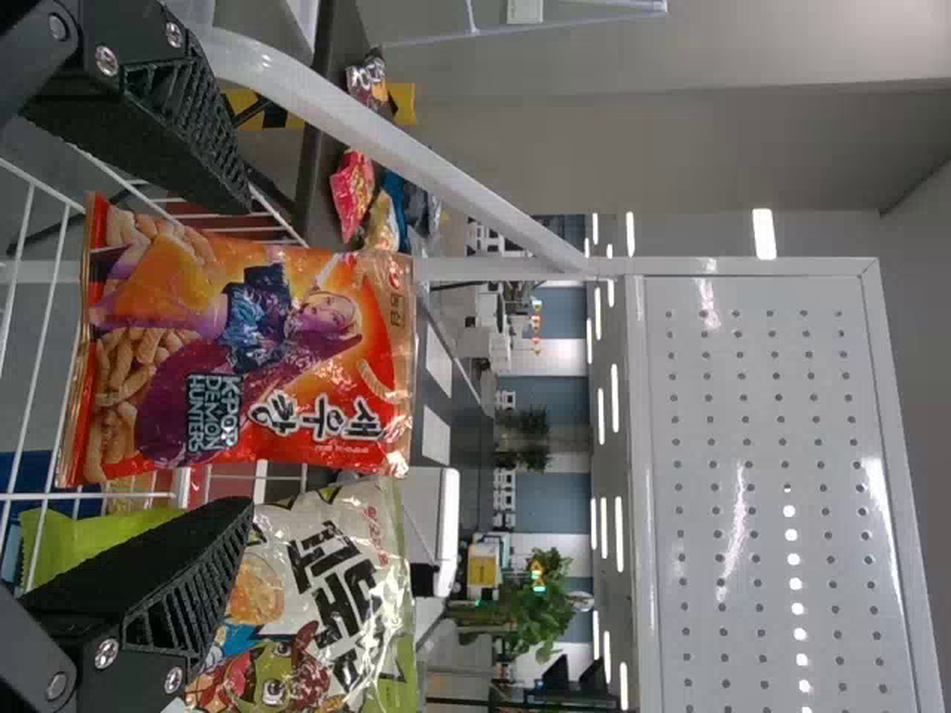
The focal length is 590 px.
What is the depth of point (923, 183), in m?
2.150
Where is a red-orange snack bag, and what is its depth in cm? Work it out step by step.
Position in the image: (229, 349)
Endpoints: (81, 341), (411, 377)
Apparent size = sqrt((411 - 81)^2 + (377 - 341)^2) = 332 px
True size: about 20.6 cm
Depth = focal length * true size / apparent size = 590 * 20.6 / 332 = 36.6 cm
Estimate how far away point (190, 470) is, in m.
0.458
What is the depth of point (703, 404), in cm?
42.7
